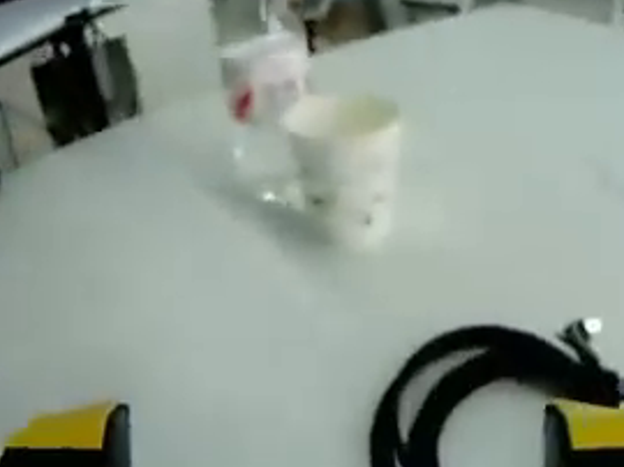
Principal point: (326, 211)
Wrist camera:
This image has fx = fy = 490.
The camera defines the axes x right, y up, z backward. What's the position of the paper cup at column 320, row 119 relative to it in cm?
[-0.8, 4.7, -29.9]

